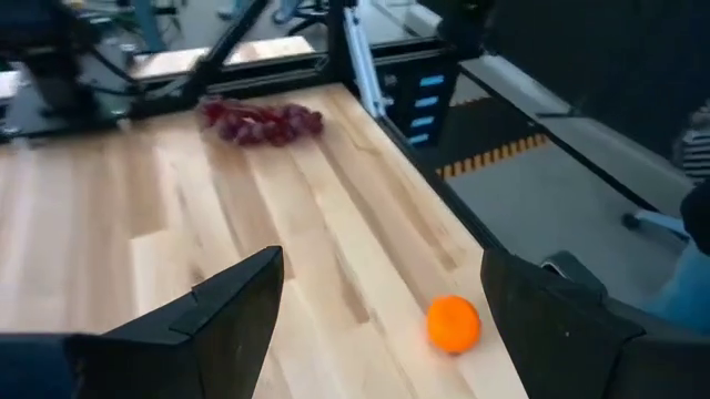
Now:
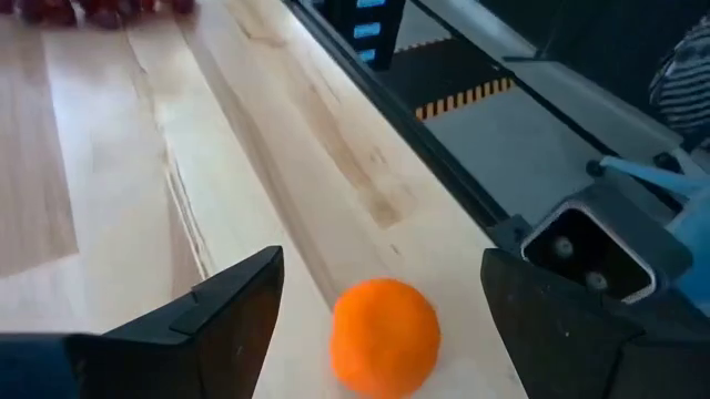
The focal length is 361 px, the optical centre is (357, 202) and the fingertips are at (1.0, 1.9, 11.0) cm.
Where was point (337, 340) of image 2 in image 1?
[430, 326]
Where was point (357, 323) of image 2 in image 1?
[440, 317]
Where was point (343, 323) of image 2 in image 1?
[431, 319]
